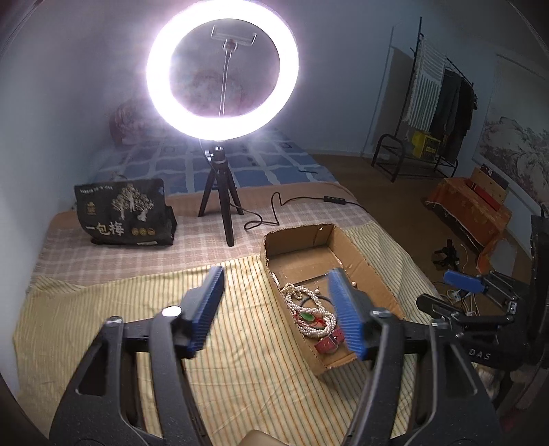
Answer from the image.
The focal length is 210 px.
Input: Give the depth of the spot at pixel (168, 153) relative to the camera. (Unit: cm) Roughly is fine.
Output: The spot at pixel (168, 153) sits about 81 centimetres away.
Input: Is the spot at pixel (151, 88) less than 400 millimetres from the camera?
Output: yes
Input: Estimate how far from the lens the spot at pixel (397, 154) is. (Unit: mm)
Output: Depth: 1620 millimetres.
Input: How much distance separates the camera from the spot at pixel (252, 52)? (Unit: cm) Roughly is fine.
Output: Roughly 27 centimetres.
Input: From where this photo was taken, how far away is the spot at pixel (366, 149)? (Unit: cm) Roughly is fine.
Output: 205 centimetres from the camera.
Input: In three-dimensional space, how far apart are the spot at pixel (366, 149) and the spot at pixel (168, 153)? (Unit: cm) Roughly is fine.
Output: About 196 centimetres.
